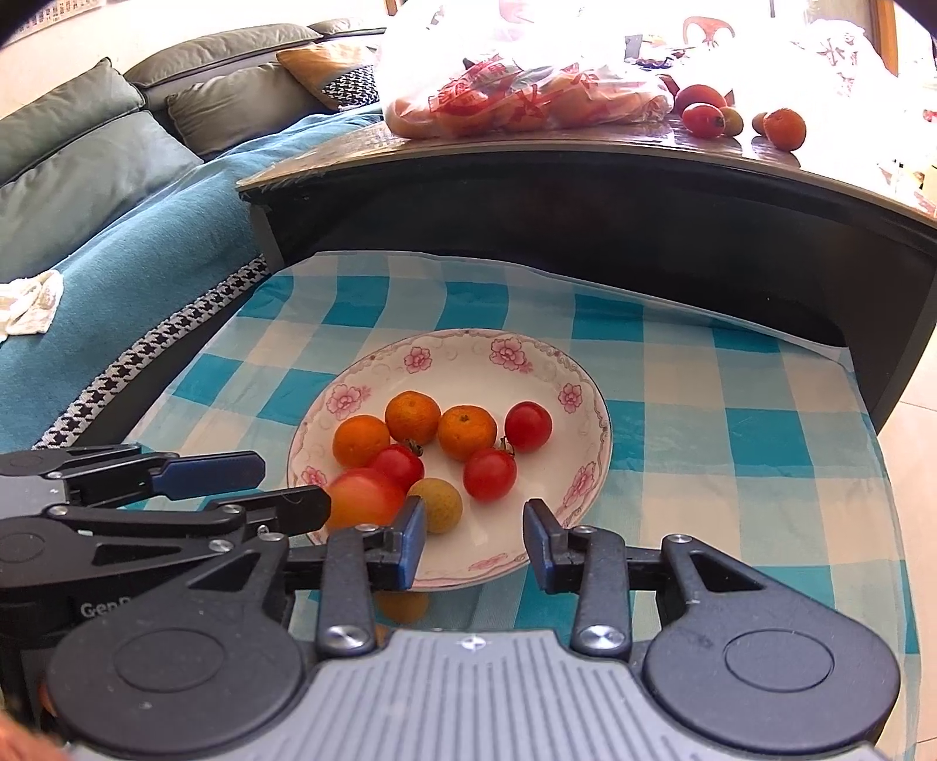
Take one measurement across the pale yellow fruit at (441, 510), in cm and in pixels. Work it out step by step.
Actual size: about 3.0 cm
Endpoints: (424, 478), (452, 529)
Size in pixels = sqrt((452 - 424)^2 + (529 - 478)^2) = 58 px
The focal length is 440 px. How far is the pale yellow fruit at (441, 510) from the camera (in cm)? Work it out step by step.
Depth = focal length * actual size / size in pixels = 440 * 3.0 / 58 = 22.8 cm
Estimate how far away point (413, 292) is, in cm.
38.1
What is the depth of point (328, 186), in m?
0.33
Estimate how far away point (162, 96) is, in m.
0.77
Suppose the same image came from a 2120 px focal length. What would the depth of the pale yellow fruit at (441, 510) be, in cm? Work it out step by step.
Depth = focal length * actual size / size in pixels = 2120 * 3.0 / 58 = 109.7 cm
